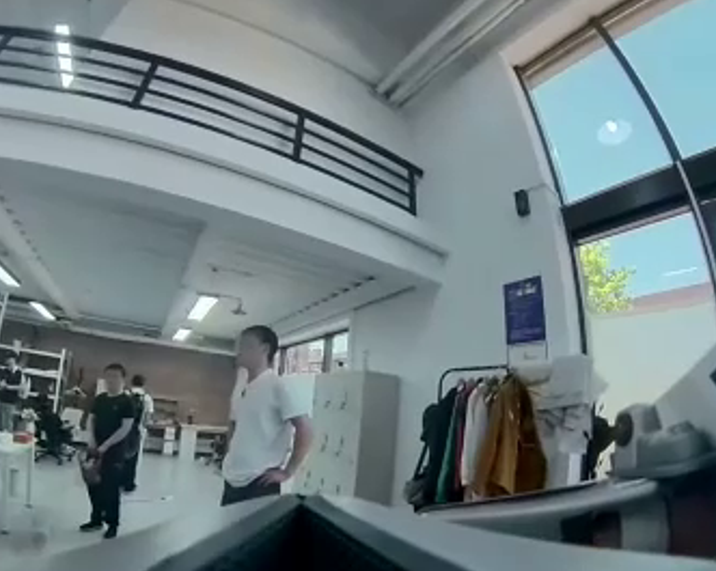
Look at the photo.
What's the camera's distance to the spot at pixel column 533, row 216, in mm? 2278 millimetres.
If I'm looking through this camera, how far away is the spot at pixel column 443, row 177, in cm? 303.0 centimetres.
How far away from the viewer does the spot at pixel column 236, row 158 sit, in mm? 1873 millimetres.
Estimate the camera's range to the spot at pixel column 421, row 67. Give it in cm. 311.7 centimetres.
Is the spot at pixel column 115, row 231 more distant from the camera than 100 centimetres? Yes.
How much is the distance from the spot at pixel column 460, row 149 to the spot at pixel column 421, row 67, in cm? 102.2 centimetres.
